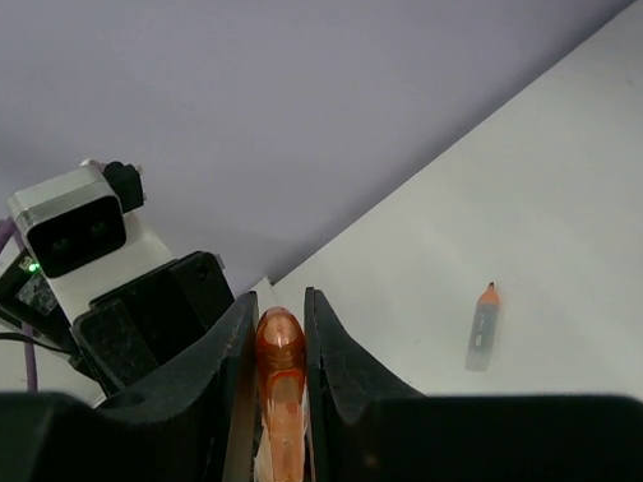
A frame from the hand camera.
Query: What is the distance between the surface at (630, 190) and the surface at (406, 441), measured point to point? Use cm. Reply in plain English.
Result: Straight-line distance, the surface at (630, 190) to the surface at (406, 441): 61.2 centimeters.
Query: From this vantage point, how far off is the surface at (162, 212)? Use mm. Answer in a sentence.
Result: Along the camera's viewing axis, the surface at (162, 212) is 728 millimeters out.
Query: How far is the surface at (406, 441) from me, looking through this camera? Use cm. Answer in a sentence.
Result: The distance between the lens and the surface at (406, 441) is 3.2 centimeters.
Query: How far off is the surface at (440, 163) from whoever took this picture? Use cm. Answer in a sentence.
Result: The surface at (440, 163) sits 75.6 centimeters from the camera.
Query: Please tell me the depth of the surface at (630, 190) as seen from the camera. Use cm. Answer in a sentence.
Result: From the lens, the surface at (630, 190) is about 54.7 centimeters away.
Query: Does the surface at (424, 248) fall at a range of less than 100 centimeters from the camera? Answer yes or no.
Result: yes
